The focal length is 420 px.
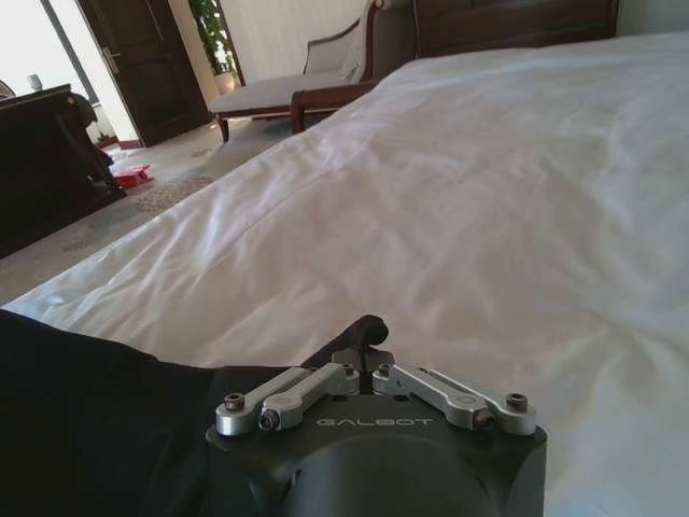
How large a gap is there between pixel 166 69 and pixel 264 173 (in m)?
4.62

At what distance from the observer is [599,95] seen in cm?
72.2

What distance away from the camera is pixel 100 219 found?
9.264ft

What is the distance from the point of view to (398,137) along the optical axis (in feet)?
2.52

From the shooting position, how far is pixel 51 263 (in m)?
2.33

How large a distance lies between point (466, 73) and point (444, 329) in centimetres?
94.5

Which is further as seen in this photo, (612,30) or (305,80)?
(305,80)

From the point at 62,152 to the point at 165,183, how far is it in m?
0.72

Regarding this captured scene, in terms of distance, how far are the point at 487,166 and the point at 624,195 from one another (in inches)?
7.09

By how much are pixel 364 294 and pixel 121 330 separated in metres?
0.25

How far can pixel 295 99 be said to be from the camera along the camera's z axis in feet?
5.84

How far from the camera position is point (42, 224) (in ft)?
9.27

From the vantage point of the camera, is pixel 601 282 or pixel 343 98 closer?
pixel 601 282

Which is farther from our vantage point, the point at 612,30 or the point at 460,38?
the point at 460,38

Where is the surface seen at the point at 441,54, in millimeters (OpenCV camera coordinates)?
(666, -1354, 2731)

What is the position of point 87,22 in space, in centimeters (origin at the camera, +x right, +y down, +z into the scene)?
(-239.4, -228.3, 396.7)

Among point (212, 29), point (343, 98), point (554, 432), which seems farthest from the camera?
point (212, 29)

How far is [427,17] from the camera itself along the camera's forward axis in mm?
2704

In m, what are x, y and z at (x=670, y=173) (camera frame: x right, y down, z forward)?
(0.359, -0.096, 0.454)

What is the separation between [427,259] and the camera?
43.9 cm

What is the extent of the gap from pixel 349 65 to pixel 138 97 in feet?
8.48

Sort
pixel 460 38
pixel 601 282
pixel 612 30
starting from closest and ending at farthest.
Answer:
pixel 601 282 → pixel 612 30 → pixel 460 38

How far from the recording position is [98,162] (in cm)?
321.8
